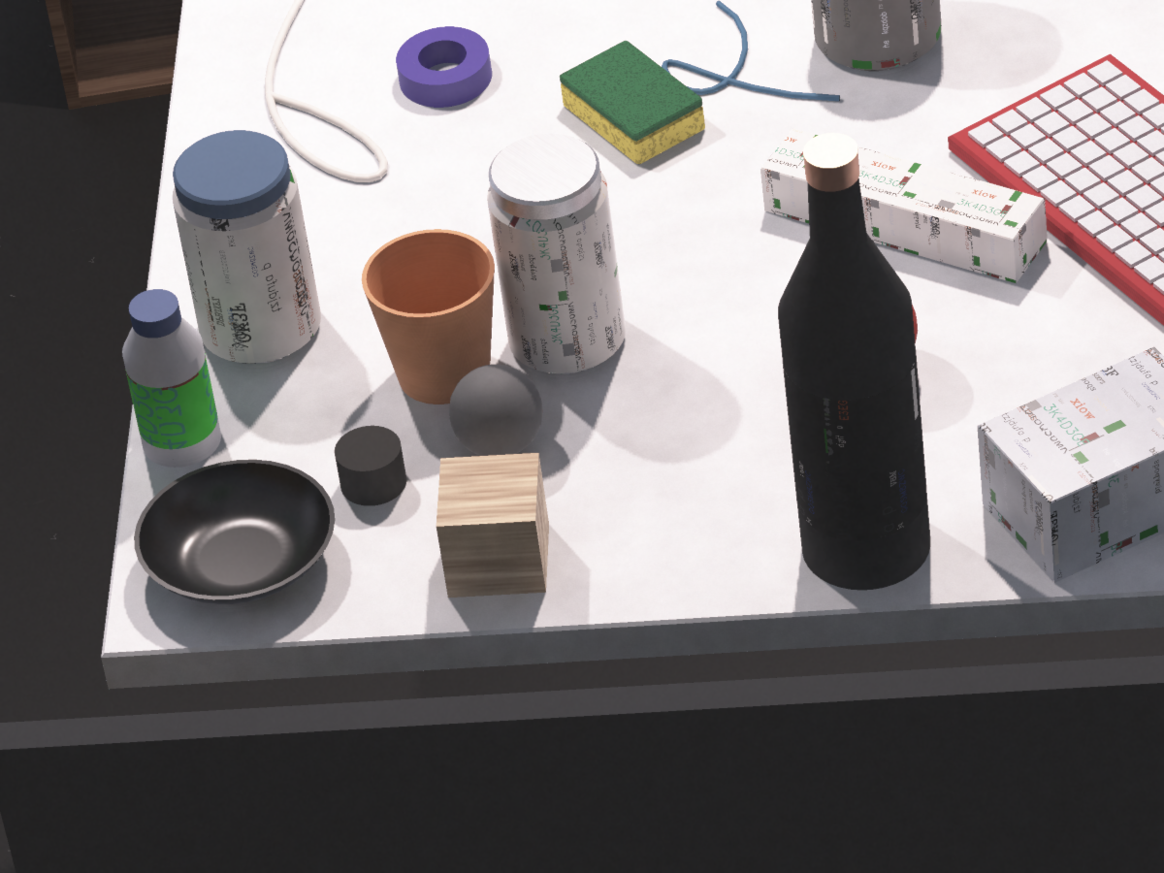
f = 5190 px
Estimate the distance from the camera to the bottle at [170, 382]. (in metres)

Maybe 3.12 m.

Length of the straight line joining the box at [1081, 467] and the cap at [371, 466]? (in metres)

My estimate is 0.43 m.

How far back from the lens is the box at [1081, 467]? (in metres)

Looks like 2.99 m.

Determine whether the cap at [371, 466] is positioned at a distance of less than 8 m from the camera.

yes

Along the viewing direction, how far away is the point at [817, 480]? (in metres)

About 2.98 m from the camera.

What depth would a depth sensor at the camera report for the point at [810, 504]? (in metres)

The camera is 3.00 m from the point at [810, 504].

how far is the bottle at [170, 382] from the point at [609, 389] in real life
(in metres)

Estimated: 0.27 m.

